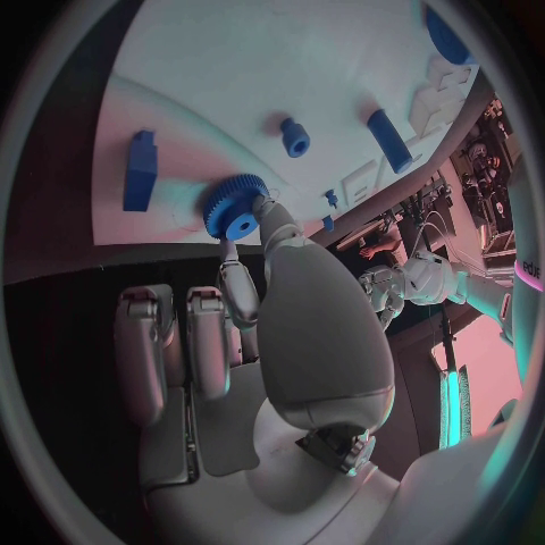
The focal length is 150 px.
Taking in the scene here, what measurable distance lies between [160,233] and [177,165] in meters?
0.066

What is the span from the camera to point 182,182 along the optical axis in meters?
0.085

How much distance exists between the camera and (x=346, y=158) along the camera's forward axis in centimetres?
12.4

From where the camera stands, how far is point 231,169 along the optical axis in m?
0.096

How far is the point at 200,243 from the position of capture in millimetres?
167

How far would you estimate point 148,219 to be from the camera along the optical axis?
0.095m

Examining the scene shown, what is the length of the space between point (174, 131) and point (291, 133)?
58 millimetres

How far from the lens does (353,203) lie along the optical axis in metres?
0.254

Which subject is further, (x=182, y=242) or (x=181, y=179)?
(x=182, y=242)

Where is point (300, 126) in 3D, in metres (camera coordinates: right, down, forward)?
(0.016, -0.058, 0.062)

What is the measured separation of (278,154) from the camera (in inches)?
3.37

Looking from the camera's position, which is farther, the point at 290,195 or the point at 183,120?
the point at 290,195

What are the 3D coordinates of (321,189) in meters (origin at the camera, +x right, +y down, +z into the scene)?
(0.066, -0.083, 0.173)

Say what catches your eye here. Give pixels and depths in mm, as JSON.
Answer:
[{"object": "blue gear", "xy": [236, 207], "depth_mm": 114}]

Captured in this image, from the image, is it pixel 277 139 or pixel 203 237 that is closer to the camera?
pixel 277 139

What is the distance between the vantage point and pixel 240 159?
0.091m

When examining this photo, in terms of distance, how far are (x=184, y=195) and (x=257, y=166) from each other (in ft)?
0.185

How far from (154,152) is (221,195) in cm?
5.8
